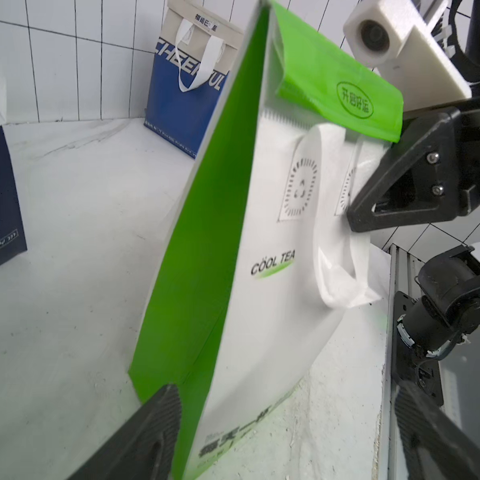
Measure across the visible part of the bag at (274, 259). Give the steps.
Physical span ≈ 13.5 cm
Edge pixels: (174, 221), (375, 298)
Span in the image = √((375 − 174)² + (298 − 221)²) = 215 px
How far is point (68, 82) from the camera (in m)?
0.539
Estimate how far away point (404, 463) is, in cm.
8.1
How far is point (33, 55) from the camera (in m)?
0.473
